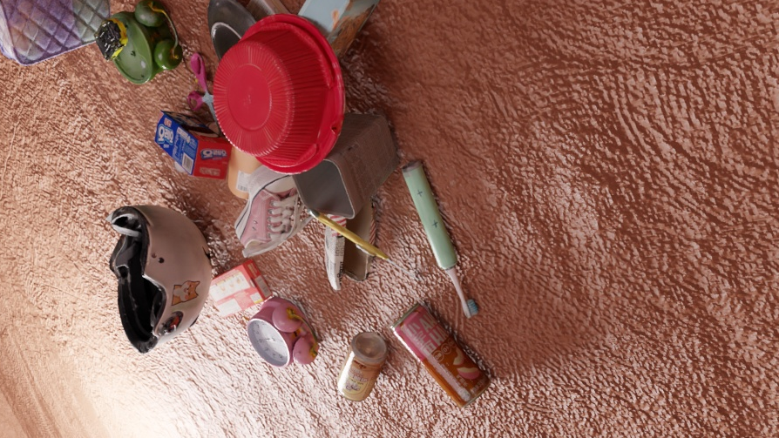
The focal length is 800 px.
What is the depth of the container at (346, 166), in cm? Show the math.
Endpoints: (385, 119), (309, 207)
Real size ≈ 14.9 cm
Size in pixels = √((385 - 309)² + (207 - 119)²) = 116 px
Distance = focal length × real size / size in pixels = 800 × 14.9 / 116 = 102.8 cm
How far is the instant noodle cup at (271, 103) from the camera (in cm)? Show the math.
Endpoints: (280, 13), (280, 172)
Real size ≈ 18.9 cm
Size in pixels = 172 - 13 = 159 px
Distance = focal length × real size / size in pixels = 800 × 18.9 / 159 = 95.1 cm
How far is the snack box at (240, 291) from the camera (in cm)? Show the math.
Endpoints: (213, 305), (263, 277)
Real size ≈ 10.2 cm
Size in pixels = √((263 - 213)² + (305 - 277)²) = 57 px
Distance = focal length × real size / size in pixels = 800 × 10.2 / 57 = 143.2 cm
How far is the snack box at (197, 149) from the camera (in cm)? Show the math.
Endpoints: (156, 127), (227, 167)
Real size ≈ 12.6 cm
Size in pixels = √((227 - 156)² + (167 - 127)²) = 81 px
Distance = focal length × real size / size in pixels = 800 × 12.6 / 81 = 124.4 cm
